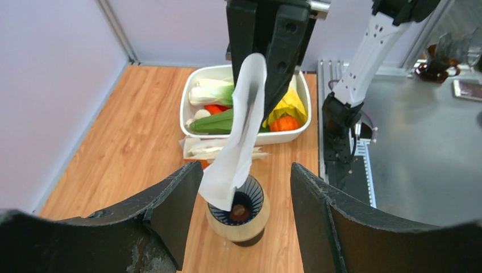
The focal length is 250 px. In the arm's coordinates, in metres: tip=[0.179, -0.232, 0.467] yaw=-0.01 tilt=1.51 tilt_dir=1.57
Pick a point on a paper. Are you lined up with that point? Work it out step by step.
Paper: at (226, 173)
Spot straight below the gripper: (265, 271)
Error right in the picture ≈ -0.018 m
Error up in the picture ≈ 0.020 m
Picture right, in the arm's axes = (cos(yaw), sin(yaw)) = (cos(-0.01), sin(-0.01)) = (1.000, -0.010)
Picture up, in the arm's axes = (-sin(yaw), cos(yaw)) = (0.010, 1.000)
Move = error right × picture right + error up × picture up = -0.018 × (1.000, -0.010) + 0.020 × (0.010, 1.000) = (-0.018, 0.020) m
Goal = tip + move = (0.179, -0.232) + (-0.018, 0.020) = (0.161, -0.212) m
Length of the move = √((-0.018)² + 0.020²) = 0.027 m
Lined up (within 0.02 m)? 0.027 ≥ 0.02, so no
